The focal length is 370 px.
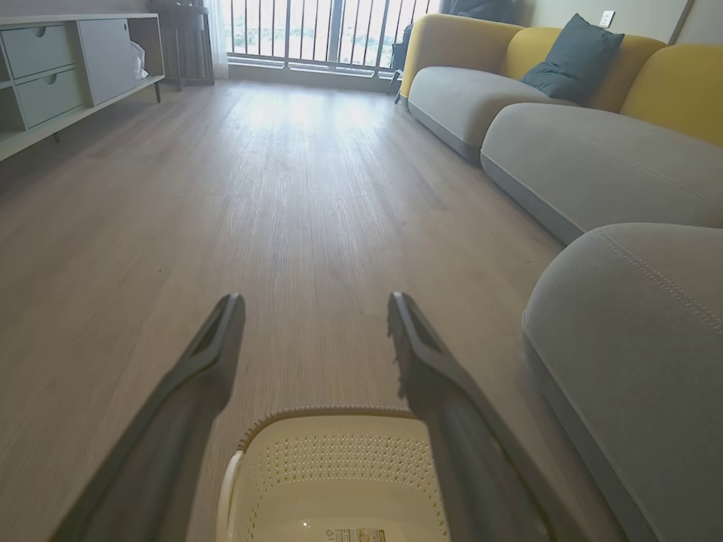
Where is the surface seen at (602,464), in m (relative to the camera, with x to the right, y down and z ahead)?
(0.336, 0.270, 0.540)

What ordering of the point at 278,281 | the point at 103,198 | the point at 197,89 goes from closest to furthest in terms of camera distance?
the point at 278,281
the point at 103,198
the point at 197,89

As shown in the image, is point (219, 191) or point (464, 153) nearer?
point (219, 191)

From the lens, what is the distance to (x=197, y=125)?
1.871 m

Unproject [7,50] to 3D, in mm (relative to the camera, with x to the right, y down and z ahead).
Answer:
(-1024, -644, 915)

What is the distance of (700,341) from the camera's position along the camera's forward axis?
1.429ft

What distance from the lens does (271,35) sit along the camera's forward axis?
122.10 inches

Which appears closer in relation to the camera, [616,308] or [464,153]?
[616,308]

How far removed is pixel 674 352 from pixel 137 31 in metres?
2.612

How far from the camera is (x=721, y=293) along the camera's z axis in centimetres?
45.8

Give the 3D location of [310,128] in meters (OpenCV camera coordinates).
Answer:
(-0.294, -0.818, 2.067)

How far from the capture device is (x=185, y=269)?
89.6 cm

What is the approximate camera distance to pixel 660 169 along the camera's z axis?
949 mm

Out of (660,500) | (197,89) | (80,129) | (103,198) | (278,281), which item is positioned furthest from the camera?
(197,89)

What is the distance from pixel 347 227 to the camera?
1185mm

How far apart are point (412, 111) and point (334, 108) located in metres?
0.537

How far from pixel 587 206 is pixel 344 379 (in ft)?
2.918

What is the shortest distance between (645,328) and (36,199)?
1.548m

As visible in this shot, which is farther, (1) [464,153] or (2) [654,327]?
(1) [464,153]

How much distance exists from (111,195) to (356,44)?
2.872 m

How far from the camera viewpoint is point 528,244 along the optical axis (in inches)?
49.53

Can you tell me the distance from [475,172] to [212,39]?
2415 mm

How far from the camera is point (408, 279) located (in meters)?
0.996
